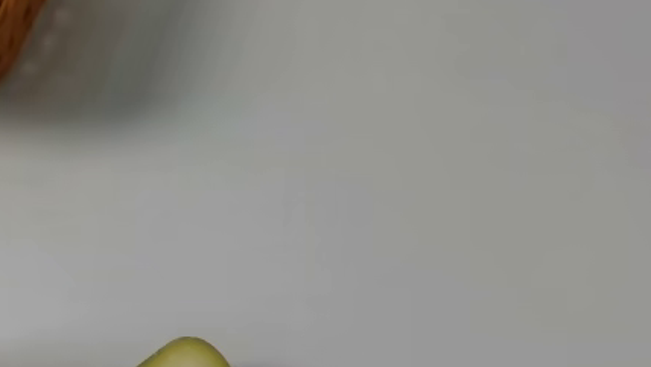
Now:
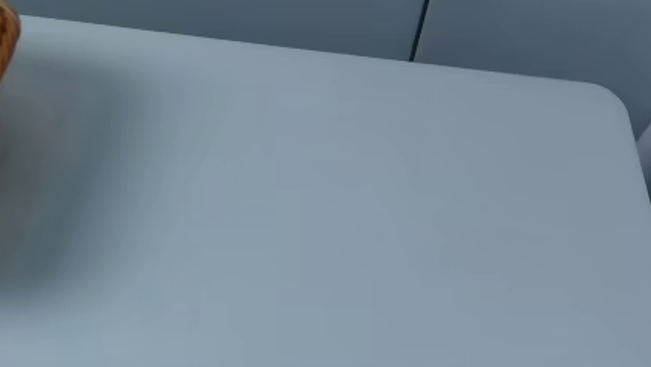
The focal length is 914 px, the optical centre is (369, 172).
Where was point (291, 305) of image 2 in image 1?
[396, 125]
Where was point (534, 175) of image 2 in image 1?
[648, 0]
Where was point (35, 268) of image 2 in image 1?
[124, 99]
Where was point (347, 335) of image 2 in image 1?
[460, 150]
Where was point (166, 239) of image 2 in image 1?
[258, 71]
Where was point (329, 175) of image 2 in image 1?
[424, 9]
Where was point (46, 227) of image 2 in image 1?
[132, 64]
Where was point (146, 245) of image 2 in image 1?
[237, 77]
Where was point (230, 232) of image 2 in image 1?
[324, 62]
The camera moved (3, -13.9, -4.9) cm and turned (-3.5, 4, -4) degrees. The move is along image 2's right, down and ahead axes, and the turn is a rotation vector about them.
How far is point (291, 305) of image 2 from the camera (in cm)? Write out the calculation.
Match in image 1: (396, 125)
Lens distortion: small
With the camera's turn undone = (396, 125) rotated by (3.5, -4, 4) degrees = (337, 69)
Shift in y = 69 - 305 = -236 px
Pixels from centre = 69 - 172 = -103 px
Depth = (focal length * move down - pixels from centre * move ahead) / shift = (914 * (-13.9) - (-103) * (-4.9)) / (-236) = (-12704.6 - 504.7) / (-236) = -13209.3 / (-236) = 56.0 cm
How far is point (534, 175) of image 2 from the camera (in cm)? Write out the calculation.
Match in image 1: (648, 0)
Lens distortion: small
With the camera's turn undone = (648, 0) rotated by (3.5, -4, 4) degrees = (596, -37)
Shift in y = -37 - 175 = -212 px
Pixels from centre = -37 - 172 = -209 px
Depth = (focal length * move down - pixels from centre * move ahead) / shift = (914 * (-13.9) - (-209) * (-4.9)) / (-212) = (-12704.6 - 1024.1) / (-212) = -13728.7 / (-212) = 64.8 cm
